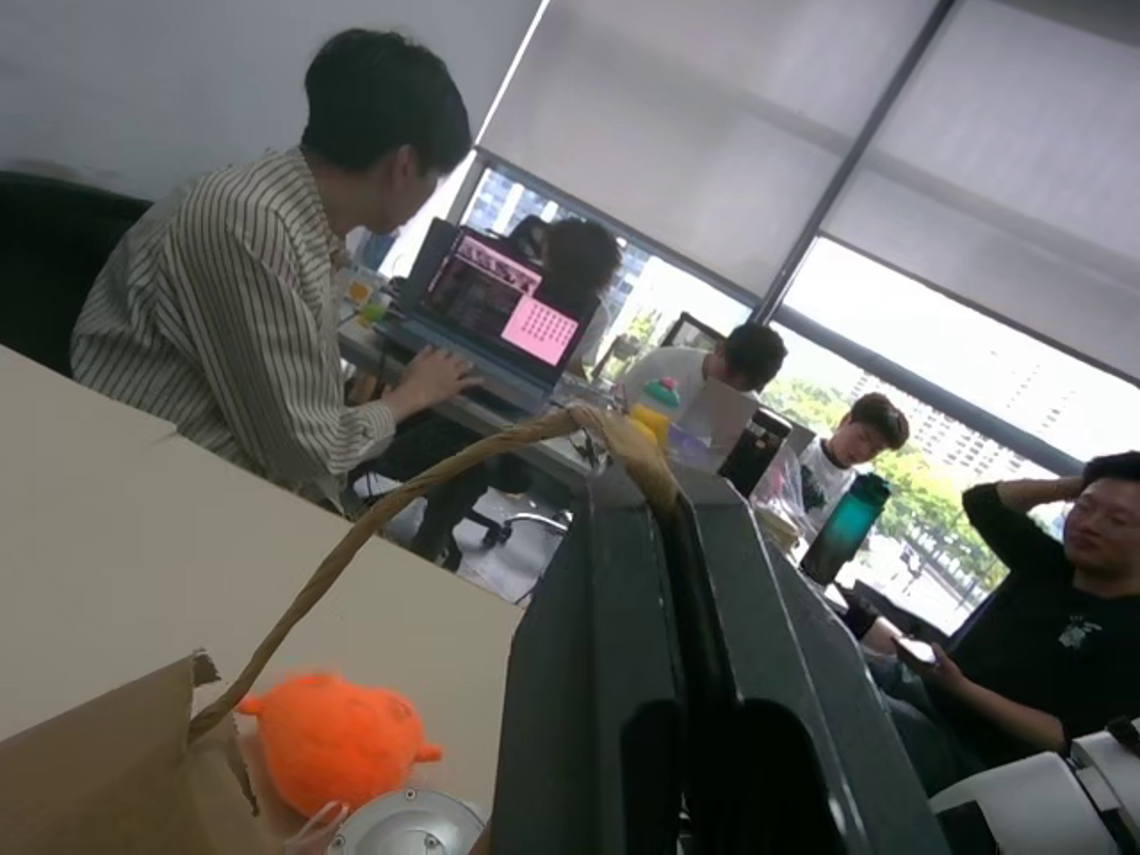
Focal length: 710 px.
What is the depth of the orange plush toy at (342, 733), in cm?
36.4
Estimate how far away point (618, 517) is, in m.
0.074
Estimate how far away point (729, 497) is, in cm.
7.7
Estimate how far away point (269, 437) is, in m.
0.838
